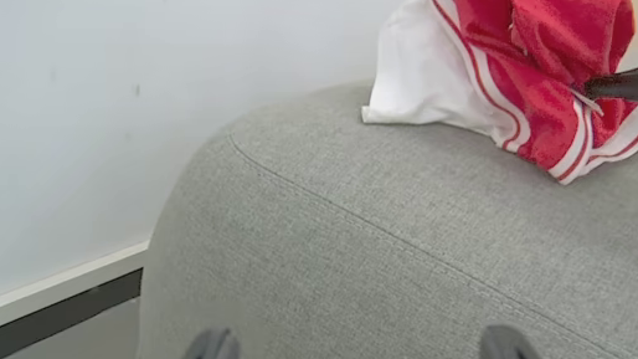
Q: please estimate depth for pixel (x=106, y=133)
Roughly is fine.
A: Approximately 636 mm.
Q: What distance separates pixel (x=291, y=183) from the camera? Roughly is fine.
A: It's 379 mm away.
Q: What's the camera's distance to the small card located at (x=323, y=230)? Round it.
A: I can't answer that: there isn't a small card in the photo.
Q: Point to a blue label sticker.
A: I don't see any blue label sticker in this image.
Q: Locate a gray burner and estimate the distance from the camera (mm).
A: I don't see a gray burner.
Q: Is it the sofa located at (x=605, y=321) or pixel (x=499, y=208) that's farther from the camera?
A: Pixel (x=499, y=208), it's more distant.
